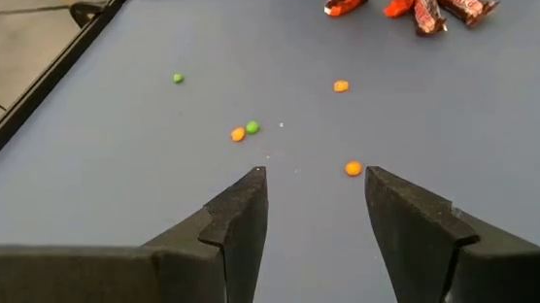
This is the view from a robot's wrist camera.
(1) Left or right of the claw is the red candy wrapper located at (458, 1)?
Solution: right
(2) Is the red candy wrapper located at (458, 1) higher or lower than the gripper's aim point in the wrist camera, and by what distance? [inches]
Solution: 3.0 up
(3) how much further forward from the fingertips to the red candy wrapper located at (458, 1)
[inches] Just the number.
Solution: 13.8
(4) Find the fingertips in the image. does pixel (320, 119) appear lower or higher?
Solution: higher
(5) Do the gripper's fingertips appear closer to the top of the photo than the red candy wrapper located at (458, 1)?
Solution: no
